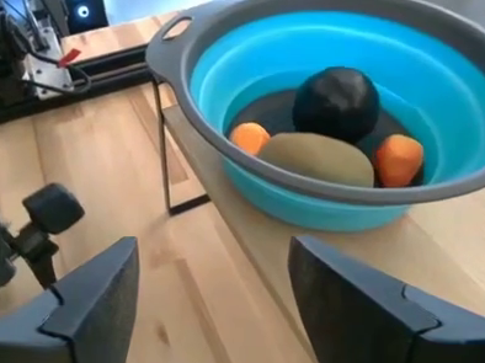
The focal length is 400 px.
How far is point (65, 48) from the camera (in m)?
0.67
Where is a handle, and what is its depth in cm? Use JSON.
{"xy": [166, 48], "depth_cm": 25.5}
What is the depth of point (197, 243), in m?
0.43
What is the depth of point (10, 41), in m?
0.49
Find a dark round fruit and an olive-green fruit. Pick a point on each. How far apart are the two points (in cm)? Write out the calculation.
Dark round fruit: at (336, 101), depth ≈ 26.3 cm
Olive-green fruit: at (319, 156), depth ≈ 23.2 cm
Gap across the image ≈ 4.5 cm
Depth gap = 26.3 - 23.2 = 3.1 cm
Straight-line distance = √(gap across the image² + depth gap²) = √(4.5² + 3.1²) = 5.5 cm
